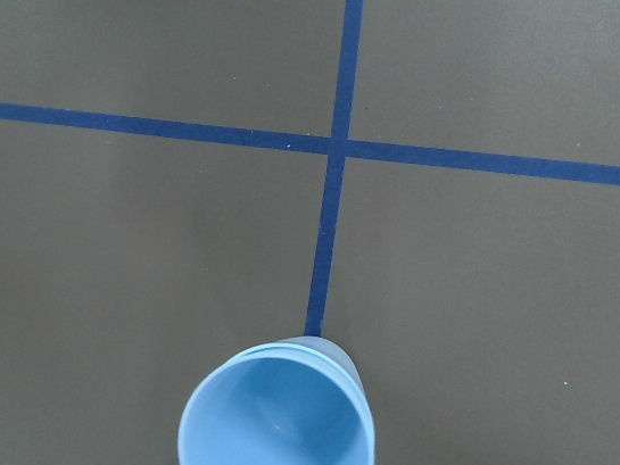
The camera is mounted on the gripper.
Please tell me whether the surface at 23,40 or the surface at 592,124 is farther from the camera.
the surface at 23,40
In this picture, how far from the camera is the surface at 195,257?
313 mm
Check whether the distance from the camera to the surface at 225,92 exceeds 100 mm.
yes
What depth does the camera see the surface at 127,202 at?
320 mm
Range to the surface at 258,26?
312 mm
